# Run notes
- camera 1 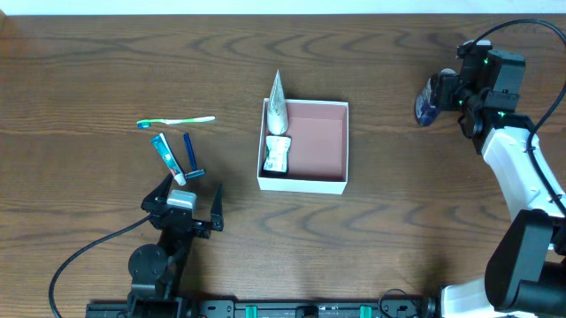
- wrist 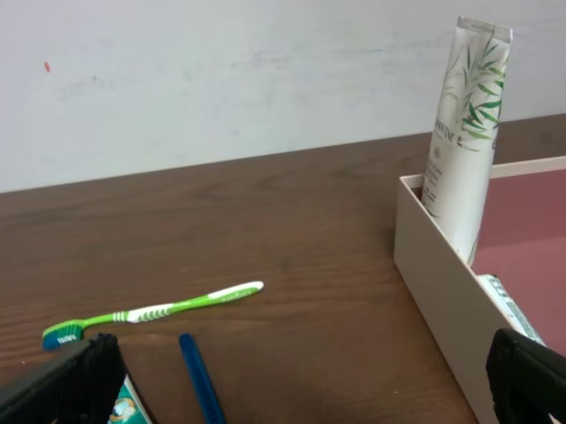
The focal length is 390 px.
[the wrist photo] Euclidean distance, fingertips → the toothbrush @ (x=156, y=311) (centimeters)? 26.9 centimetres in a straight line.
